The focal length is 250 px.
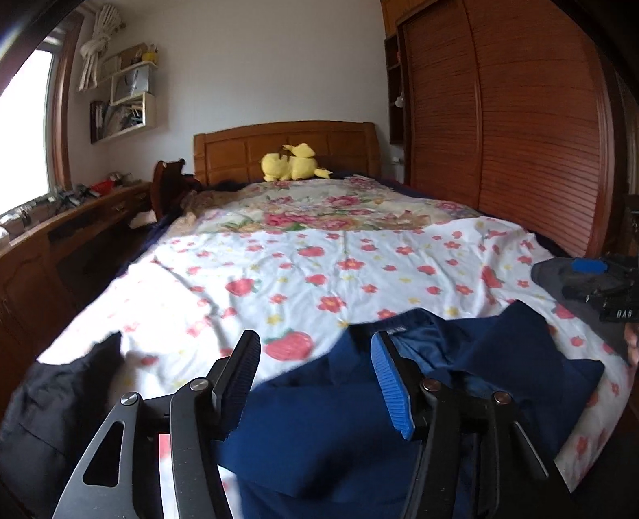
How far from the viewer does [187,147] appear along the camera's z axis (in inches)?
70.82

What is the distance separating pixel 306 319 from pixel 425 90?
5.401 feet

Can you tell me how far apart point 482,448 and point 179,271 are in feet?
2.08

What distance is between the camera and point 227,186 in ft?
5.64

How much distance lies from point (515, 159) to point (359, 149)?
4.626 ft

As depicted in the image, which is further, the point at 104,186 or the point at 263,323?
the point at 104,186

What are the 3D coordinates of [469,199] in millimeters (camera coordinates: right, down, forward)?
(806, -329, 1182)

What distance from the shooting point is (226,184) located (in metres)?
1.73

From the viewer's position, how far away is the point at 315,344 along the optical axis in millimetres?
322

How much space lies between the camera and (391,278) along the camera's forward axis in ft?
1.59

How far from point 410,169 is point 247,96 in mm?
1410

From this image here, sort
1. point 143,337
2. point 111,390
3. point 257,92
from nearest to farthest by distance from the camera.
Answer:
point 111,390 → point 143,337 → point 257,92

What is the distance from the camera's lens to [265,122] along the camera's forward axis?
1.84 meters

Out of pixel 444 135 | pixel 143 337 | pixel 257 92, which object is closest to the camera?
pixel 143 337

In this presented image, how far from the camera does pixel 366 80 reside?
1797 mm

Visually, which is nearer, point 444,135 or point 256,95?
point 444,135

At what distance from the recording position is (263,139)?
182.6 centimetres

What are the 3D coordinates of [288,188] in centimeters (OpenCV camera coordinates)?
(-19.8, -45.7, 158.4)

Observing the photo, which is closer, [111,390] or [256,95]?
[111,390]

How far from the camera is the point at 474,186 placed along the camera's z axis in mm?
1117

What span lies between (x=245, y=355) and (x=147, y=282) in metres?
0.55

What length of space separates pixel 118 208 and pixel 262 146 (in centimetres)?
118.2

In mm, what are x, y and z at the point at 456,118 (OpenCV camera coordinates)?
(756, -784, 1110)
